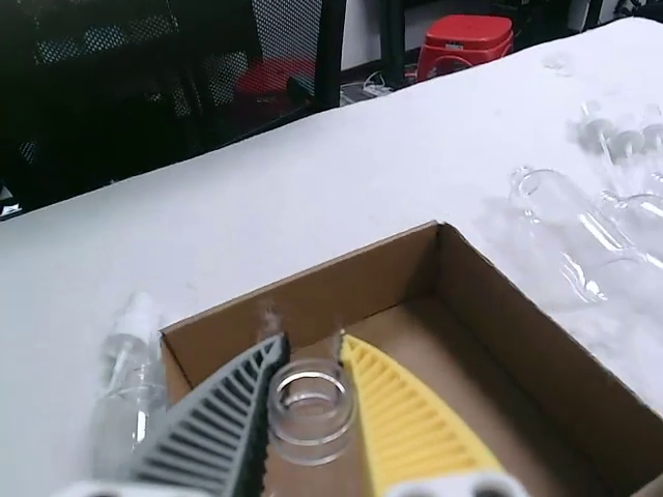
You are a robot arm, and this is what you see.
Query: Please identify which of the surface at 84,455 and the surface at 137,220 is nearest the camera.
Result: surface at 84,455
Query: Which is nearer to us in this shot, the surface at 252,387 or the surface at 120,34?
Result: surface at 252,387
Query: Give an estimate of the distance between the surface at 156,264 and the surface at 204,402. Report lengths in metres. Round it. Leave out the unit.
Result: 0.26
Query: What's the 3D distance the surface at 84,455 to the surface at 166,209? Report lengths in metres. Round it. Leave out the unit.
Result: 0.20
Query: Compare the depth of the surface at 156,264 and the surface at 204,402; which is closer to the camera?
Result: surface at 204,402
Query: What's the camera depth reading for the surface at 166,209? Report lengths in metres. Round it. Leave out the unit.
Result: 0.38
